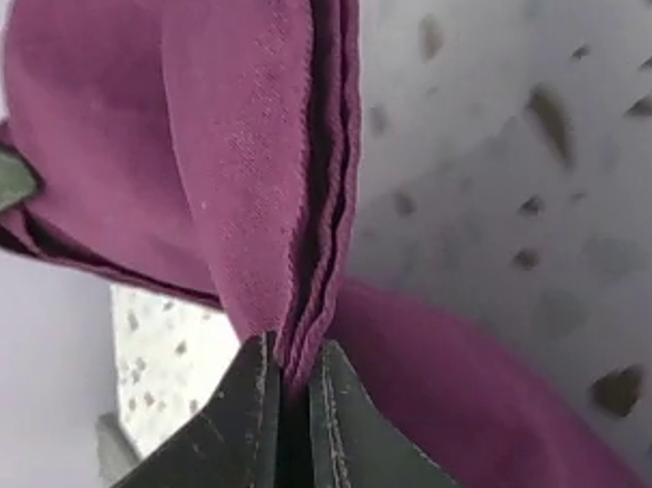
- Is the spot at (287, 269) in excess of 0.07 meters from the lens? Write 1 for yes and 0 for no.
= 1
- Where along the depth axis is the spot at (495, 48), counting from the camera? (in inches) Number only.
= 11.6
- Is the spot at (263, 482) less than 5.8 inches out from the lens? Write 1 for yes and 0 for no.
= 1
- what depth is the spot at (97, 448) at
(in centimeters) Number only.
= 90.2
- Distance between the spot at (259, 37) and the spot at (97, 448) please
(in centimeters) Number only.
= 82.4
